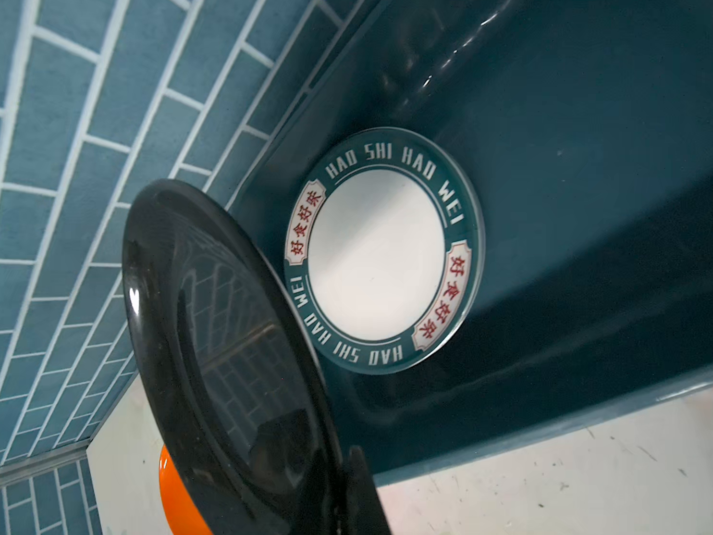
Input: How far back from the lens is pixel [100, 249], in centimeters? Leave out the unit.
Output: 34.4
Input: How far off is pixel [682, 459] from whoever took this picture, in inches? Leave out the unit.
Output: 7.7
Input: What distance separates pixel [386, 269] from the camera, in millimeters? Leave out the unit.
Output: 264
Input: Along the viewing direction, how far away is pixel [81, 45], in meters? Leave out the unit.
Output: 0.211
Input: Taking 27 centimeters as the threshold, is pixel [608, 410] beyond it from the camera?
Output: no
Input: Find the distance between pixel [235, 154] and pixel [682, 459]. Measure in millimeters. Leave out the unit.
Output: 415
